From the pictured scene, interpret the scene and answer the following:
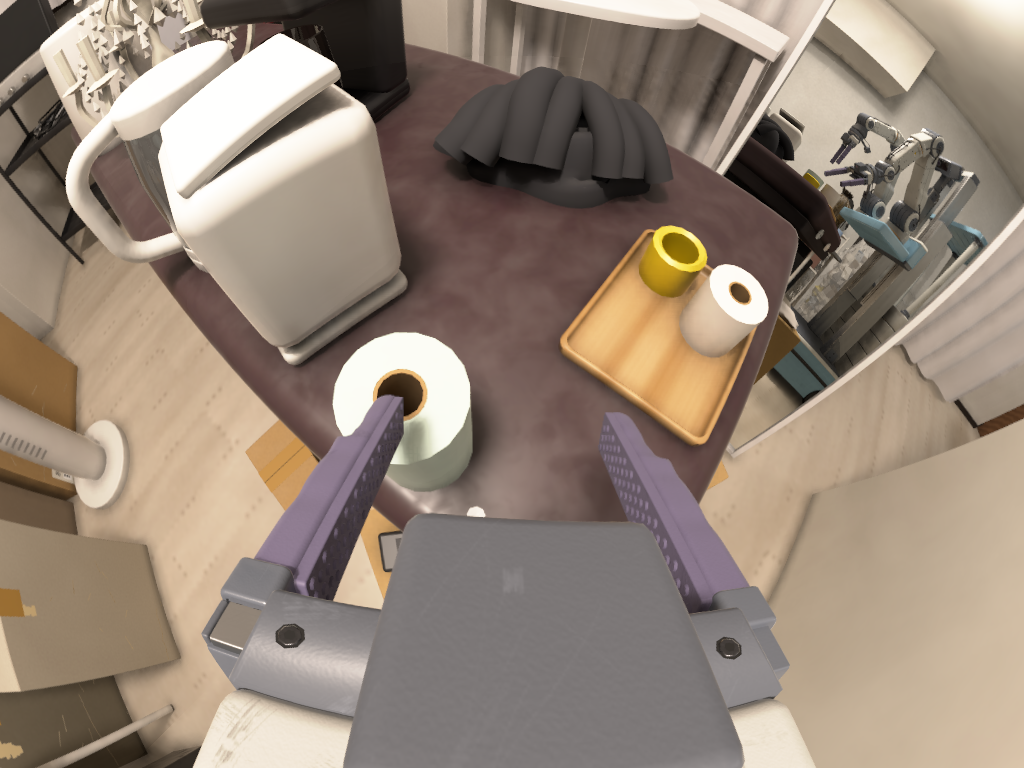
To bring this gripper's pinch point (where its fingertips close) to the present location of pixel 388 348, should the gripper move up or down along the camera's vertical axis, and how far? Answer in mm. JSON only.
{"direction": "up", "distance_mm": 34}

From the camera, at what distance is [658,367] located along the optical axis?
32.5 centimetres

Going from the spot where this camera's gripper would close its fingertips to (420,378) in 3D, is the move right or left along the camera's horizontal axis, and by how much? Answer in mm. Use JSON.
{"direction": "left", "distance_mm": 42}

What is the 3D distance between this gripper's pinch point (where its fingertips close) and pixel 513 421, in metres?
0.137

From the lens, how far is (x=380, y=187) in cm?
22.7

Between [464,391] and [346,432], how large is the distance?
0.061 metres

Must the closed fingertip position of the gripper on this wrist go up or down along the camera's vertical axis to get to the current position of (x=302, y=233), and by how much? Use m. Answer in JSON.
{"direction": "up", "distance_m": 0.102}

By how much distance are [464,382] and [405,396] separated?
1.90 inches

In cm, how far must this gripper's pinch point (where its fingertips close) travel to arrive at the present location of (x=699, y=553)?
9.7

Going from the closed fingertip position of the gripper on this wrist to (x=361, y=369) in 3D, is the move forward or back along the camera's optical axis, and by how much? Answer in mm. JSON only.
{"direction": "forward", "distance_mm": 36}

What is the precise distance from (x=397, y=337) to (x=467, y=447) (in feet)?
0.264

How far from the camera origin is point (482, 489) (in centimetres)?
28.4

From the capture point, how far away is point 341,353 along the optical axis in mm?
314

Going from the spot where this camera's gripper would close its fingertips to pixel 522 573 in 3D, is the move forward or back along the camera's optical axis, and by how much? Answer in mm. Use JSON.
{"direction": "back", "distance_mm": 128}

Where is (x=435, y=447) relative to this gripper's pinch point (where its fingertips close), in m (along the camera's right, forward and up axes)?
(-0.032, 0.024, -0.014)

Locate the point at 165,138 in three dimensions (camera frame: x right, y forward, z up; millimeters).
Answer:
(-202, 154, 143)

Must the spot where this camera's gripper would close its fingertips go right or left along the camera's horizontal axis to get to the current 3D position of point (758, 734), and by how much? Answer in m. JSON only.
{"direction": "right", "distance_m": 0.037}

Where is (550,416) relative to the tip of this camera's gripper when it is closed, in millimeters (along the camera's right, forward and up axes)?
(32, 140, -8)

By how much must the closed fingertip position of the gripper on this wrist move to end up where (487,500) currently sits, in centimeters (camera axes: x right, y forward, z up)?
(-1.3, 11.3, -6.5)

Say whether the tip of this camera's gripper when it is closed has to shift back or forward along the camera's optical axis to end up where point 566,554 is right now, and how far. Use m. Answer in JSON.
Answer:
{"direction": "back", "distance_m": 0.125}
